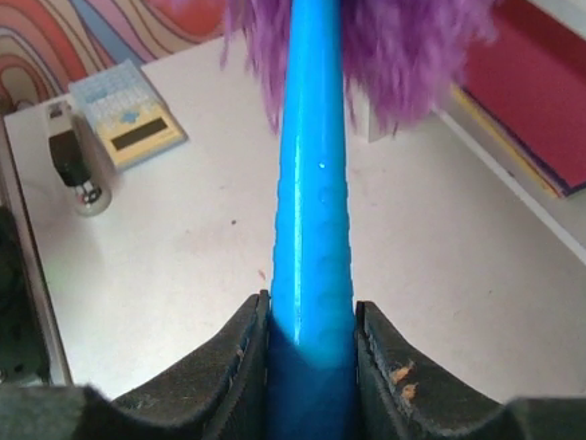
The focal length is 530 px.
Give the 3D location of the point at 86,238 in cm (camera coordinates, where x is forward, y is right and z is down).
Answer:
(52.1, -19.8, 1.8)

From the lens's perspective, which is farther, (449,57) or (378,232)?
(378,232)

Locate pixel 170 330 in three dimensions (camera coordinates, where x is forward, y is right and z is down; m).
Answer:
(0.449, -0.102, 0.094)

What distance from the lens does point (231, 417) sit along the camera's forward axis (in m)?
0.074

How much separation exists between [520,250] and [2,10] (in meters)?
0.619

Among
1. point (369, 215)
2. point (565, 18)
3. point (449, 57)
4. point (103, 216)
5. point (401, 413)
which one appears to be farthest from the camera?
point (103, 216)

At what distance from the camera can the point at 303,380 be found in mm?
110

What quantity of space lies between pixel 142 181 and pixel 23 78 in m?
0.266

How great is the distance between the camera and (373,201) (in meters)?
0.511

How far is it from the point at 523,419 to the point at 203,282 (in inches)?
17.88

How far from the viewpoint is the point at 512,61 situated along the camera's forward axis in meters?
0.407

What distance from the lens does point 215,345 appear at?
10.5 cm

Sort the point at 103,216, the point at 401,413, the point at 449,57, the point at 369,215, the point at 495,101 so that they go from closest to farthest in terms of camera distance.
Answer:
1. the point at 401,413
2. the point at 449,57
3. the point at 495,101
4. the point at 369,215
5. the point at 103,216

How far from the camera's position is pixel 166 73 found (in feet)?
2.191

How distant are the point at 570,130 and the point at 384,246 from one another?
0.183 m

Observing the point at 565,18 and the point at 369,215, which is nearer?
the point at 565,18

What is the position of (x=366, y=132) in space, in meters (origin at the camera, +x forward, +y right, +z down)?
(0.568, 0.079, -0.093)

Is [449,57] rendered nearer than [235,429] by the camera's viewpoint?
No

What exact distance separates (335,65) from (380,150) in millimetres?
399

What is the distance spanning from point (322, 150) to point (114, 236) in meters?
0.416

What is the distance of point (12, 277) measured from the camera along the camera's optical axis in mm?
476

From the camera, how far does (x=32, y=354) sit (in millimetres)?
436

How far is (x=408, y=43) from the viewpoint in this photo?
7.39 inches
